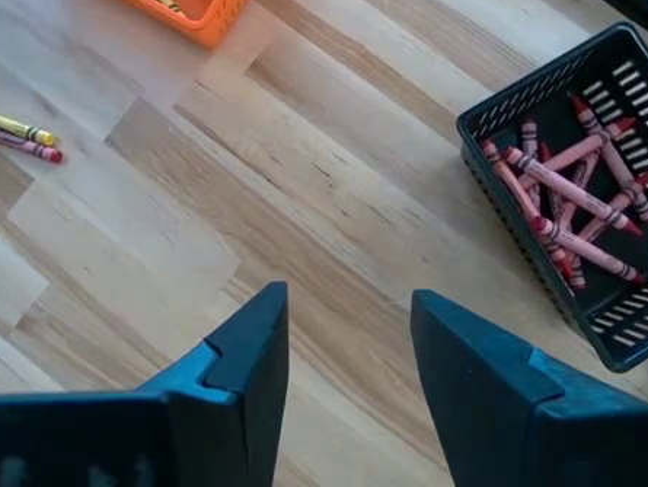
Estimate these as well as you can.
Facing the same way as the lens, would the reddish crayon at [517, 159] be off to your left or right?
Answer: Right.
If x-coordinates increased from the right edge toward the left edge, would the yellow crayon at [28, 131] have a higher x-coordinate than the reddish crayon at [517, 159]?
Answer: Yes.
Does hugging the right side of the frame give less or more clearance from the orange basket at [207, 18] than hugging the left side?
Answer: More.
